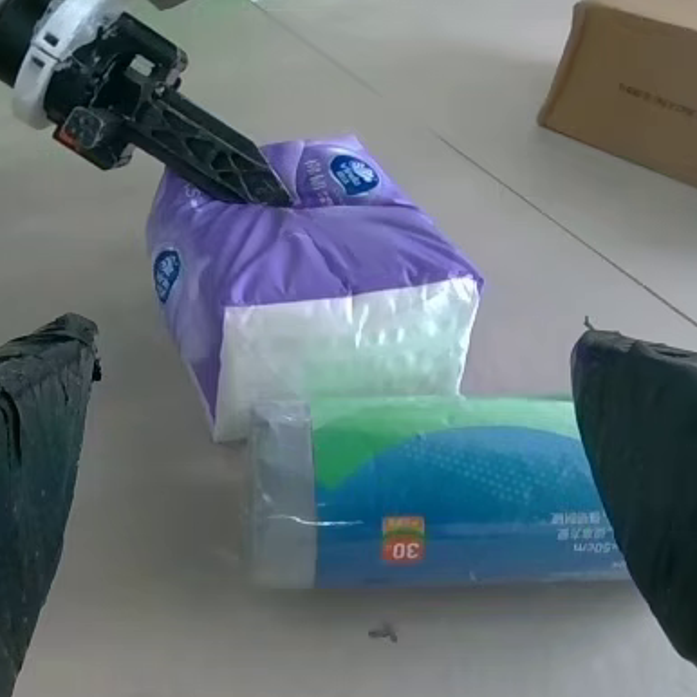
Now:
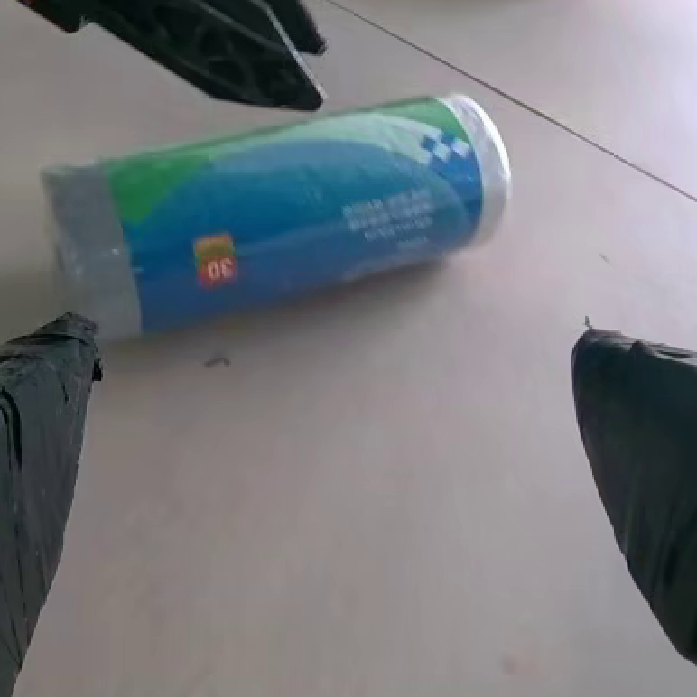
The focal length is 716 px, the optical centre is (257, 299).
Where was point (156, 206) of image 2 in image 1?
[353, 470]
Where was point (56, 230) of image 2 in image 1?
[253, 470]
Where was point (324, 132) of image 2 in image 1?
[545, 423]
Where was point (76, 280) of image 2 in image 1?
[260, 526]
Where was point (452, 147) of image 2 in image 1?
hidden
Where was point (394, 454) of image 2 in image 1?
out of view
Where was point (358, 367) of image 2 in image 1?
[542, 688]
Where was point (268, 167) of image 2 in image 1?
[477, 451]
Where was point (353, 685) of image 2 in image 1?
out of view
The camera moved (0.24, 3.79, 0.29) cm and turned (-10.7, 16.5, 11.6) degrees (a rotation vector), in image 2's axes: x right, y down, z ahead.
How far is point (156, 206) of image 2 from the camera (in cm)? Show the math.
Match in image 1: (353, 470)
Lens distortion: small
Corrected for the turn = (353, 470) rotated by (10.7, -16.5, -11.6) degrees = (165, 332)
Disparity in y = 332 - 206 = 126 px
Pixels from centre = 332 - 299 = 33 px
Depth = (focal length · move down - pixels from centre · move ahead) / disparity = (716 · 3.79 - 33 · 0.29) / 126 = (2713.64 - 9.57) / 126 = 2704.07 / 126 = 21.5 cm
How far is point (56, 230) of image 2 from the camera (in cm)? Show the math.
Match in image 1: (253, 470)
Lens distortion: small
Corrected for the turn = (253, 470) rotated by (10.7, -16.5, -11.6) degrees = (67, 355)
Disparity in y = 355 - 230 = 125 px
Pixels from centre = 355 - 299 = 56 px
Depth = (focal length · move down - pixels from centre · move ahead) / disparity = (716 · 3.79 - 56 · 0.29) / 125 = (2713.64 - 16.24) / 125 = 2697.4 / 125 = 21.6 cm
